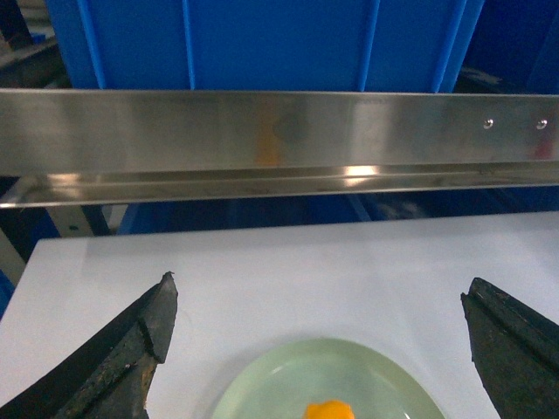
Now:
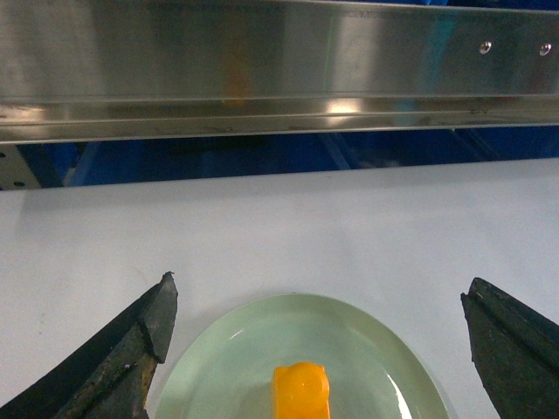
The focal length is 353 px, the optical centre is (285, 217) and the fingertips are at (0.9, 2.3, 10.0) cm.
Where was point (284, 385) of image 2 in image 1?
out of view
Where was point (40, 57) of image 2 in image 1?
[86, 139]
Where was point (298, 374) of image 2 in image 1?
[327, 412]
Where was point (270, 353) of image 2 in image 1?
[302, 392]
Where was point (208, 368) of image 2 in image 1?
[246, 404]
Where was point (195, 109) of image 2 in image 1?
[231, 174]
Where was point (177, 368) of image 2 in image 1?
[221, 404]
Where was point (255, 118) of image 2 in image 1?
[287, 181]
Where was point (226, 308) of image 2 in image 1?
[261, 350]
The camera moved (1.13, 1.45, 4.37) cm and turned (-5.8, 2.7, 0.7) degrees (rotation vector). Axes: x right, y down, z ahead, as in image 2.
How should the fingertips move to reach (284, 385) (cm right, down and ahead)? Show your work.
Match in image 1: out of view, so can't triangulate
Depth by eye ≈ 19.3 cm
Right of the camera = (x - centre x) × depth / focal length = (284 - 285) × 19.3 / 353 = -0.1 cm
Down from the camera = (y - centre y) × depth / focal length = (385 - 217) × 19.3 / 353 = 9.2 cm
From the fingertips = (right, down, depth) - fingertips = (-0.1, 9.2, 19.3) - (0.9, 2.3, 10.0) = (-1.0, 6.9, 9.3) cm
Is that point where the fingertips would close? no
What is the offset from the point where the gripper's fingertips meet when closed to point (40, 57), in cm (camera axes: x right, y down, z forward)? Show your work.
Match in image 1: (86, 139)
Lens distortion: small
With the camera's turn undone = (86, 139) rotated by (5.8, -2.7, -0.7) degrees = (56, 100)
Shift in y = 100 - 57 = 43 px
Pixels from centre = 100 - 217 = -117 px
Depth = (focal length × move down - pixels from centre × move ahead) / shift = (353 × 1.45 - (-117) × 4.37) / 43 = (511.85 - (-511.29)) / 43 = 1023.14 / 43 = 23.8 cm
Right of the camera ≈ -16.6 cm
Down from the camera ≈ -10.9 cm
From the fingertips = (right, down, depth) - fingertips = (-16.6, -10.9, 23.8) - (0.9, 2.3, 10.0) = (-17.5, -13.2, 13.8) cm
Is that point where the fingertips would close? no
